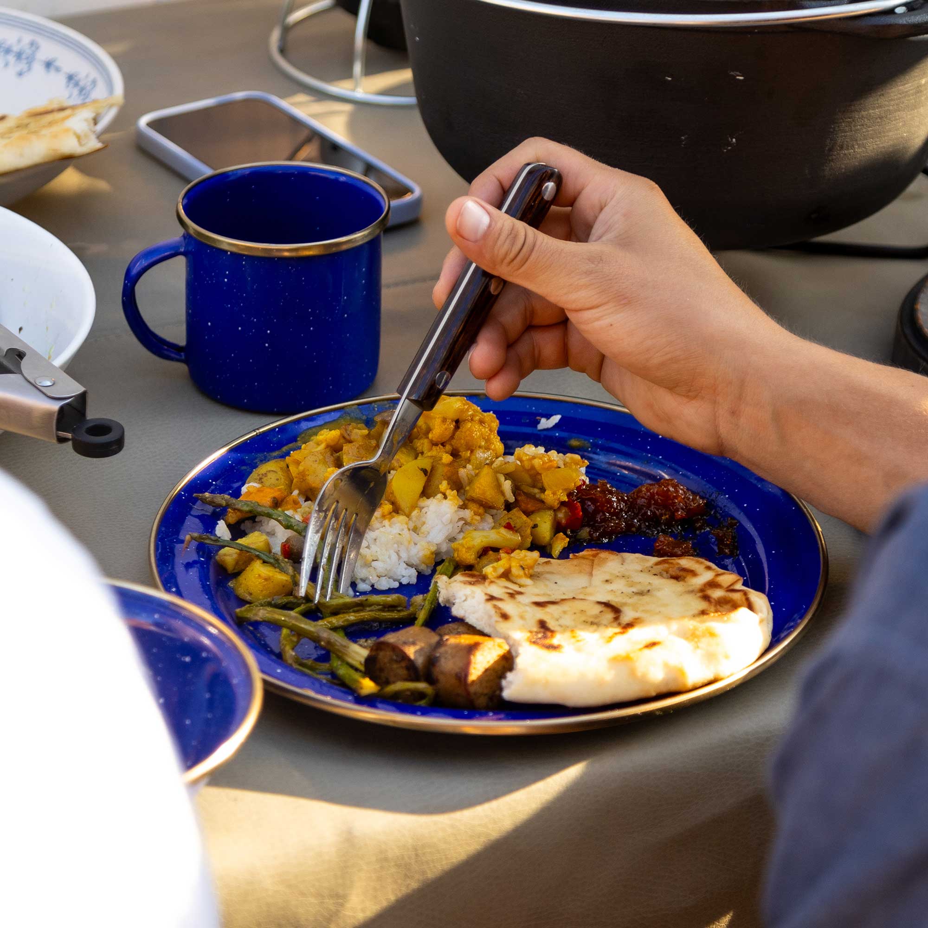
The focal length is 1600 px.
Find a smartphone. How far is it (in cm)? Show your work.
Position in the image: (263, 141)
Edge pixels: (141, 119), (419, 188)
Apparent span = √((419 − 141)² + (188 − 119)²) = 286 px
True span ≈ 15.2 cm
Depth = focal length × true span / apparent span = 1600 × 15.2 / 286 = 85.0 cm
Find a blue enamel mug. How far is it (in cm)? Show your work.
Position in the image: (274, 284)
Edge pixels: (250, 408), (299, 161)
Apparent span = √((299 − 250)² + (408 − 161)²) = 252 px
True span ≈ 10.1 cm
Depth = focal length × true span / apparent span = 1600 × 10.1 / 252 = 64.1 cm
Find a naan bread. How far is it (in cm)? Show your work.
Position in the image: (616, 625)
Edge pixels: (441, 600), (769, 628)
Apparent span = √((769 − 441)² + (628 − 600)²) = 329 px
True span ≈ 10.6 cm
Depth = focal length × true span / apparent span = 1600 × 10.6 / 329 = 51.6 cm
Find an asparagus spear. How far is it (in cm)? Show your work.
Position in the image: (308, 632)
Edge pixels: (245, 606), (365, 656)
Apparent span = √((365 − 245)² + (656 − 606)²) = 130 px
True span ≈ 4.3 cm
Depth = focal length × true span / apparent span = 1600 × 4.3 / 130 = 52.9 cm
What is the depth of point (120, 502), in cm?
60.2
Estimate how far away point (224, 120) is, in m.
0.864
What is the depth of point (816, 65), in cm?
62.4
